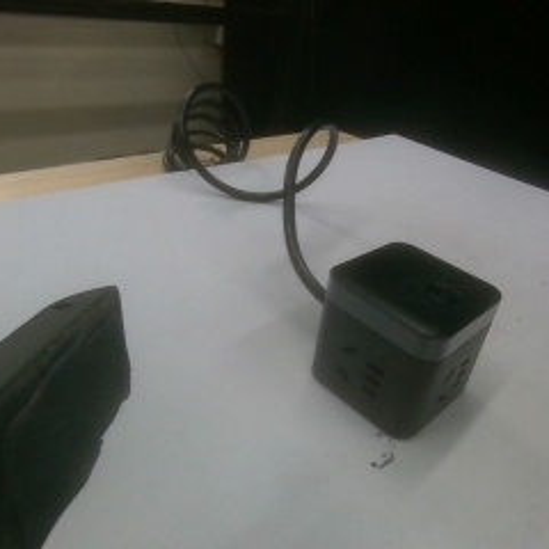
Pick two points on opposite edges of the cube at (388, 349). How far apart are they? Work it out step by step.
True span ≈ 7.9 cm
Edge pixels: (361, 412), (431, 254)
Span in the image = √((431 - 361)² + (412 - 254)²) = 173 px
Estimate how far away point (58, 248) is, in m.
0.301
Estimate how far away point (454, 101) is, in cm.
100.2
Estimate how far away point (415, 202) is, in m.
0.449
